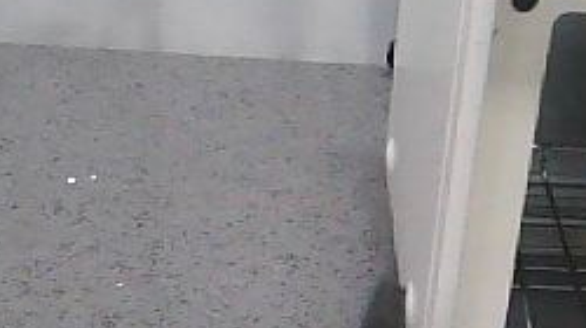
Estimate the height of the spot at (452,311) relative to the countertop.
About 7.6 centimetres.
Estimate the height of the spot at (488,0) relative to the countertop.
About 18.9 centimetres.
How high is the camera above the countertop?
About 29.9 centimetres.
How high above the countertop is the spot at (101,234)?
About 0.0 centimetres.
